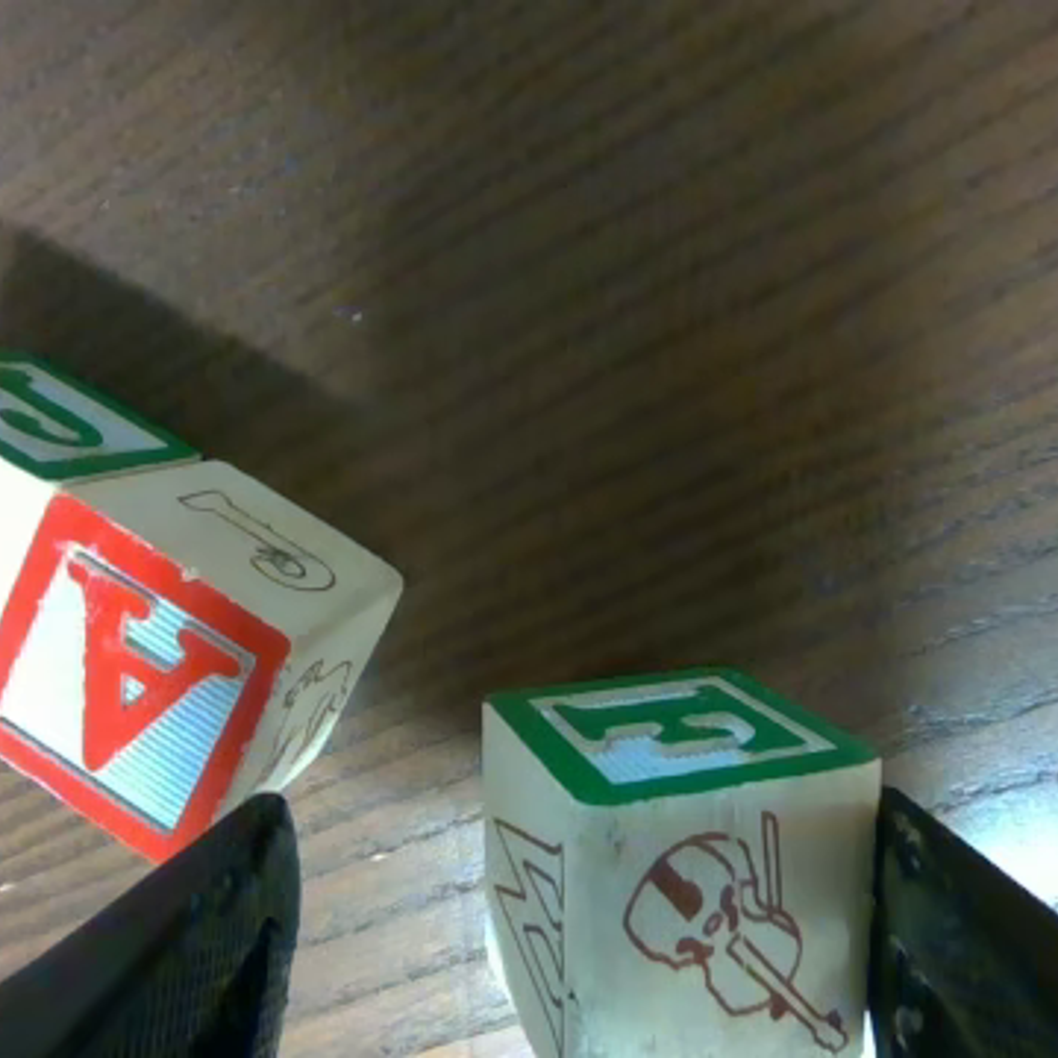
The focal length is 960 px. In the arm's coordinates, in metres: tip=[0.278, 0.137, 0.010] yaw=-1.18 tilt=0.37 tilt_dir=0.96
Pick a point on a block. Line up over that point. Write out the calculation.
Block: at (680, 797)
Spot straight below the gripper: (556, 874)
Error right in the image ≈ 0.013 m
Error up in the image ≈ 0.013 m
Image right, in the arm's axes = (cos(yaw), sin(yaw)) = (cos(-1.18), sin(-1.18)) = (0.381, -0.925)
Image up, in the arm's axes = (-sin(yaw), cos(yaw)) = (0.925, 0.381)
Move = error right × image right + error up × image up = 0.013 × (0.381, -0.925) + 0.013 × (0.925, 0.381) = (0.017, -0.007) m
Target = tip + move = (0.278, 0.137) + (0.017, -0.007) = (0.295, 0.130) m
Length of the move = √(0.017² + (-0.007)²) = 0.018 m
Lined up before the move (within 0.02 m)? 0.018 < 0.02, so yes
